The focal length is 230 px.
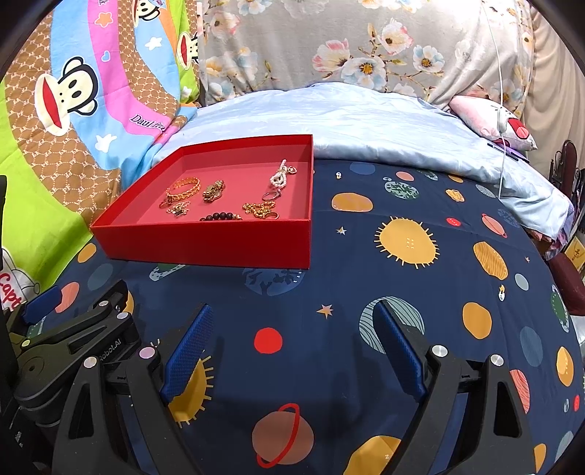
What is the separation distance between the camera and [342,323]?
148 mm

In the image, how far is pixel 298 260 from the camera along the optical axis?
0.178m

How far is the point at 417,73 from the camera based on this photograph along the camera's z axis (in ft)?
2.374

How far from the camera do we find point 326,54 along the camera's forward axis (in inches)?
29.84

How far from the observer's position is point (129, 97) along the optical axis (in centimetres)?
39.8

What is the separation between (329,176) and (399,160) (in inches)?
5.37

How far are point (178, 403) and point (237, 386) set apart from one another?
0.043m

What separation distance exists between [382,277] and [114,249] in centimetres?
27.1

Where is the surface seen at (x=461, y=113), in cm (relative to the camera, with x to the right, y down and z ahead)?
(77.1, -61.1, 69.1)

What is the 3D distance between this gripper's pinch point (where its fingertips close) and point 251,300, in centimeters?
5.0

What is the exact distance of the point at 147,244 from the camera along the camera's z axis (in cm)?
17.9

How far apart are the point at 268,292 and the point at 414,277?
0.400 feet

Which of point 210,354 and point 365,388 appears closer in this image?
point 365,388

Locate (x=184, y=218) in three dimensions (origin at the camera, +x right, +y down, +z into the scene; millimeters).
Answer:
(-135, -34, 255)

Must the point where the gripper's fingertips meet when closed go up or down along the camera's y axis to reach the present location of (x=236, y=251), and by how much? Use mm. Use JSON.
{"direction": "up", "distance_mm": 32}

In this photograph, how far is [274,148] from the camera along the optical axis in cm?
34.4

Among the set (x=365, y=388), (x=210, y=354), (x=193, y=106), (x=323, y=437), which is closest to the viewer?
(x=323, y=437)

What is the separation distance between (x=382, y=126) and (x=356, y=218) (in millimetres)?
365

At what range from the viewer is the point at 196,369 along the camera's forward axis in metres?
0.124

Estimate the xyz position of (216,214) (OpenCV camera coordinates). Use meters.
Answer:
(-0.087, -0.035, 0.242)

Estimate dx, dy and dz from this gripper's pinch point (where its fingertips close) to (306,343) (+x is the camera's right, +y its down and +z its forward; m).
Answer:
(0.007, 0.027, 0.010)

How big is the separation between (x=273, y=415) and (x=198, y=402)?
48mm

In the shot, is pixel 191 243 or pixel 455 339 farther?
pixel 191 243

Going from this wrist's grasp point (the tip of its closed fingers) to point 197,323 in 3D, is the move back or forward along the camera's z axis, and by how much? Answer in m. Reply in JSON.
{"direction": "back", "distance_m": 0.040}

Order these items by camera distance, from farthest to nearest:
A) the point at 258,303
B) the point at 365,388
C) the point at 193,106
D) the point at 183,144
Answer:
the point at 193,106, the point at 183,144, the point at 258,303, the point at 365,388

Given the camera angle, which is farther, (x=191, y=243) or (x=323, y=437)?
(x=191, y=243)

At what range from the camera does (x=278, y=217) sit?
0.779 ft
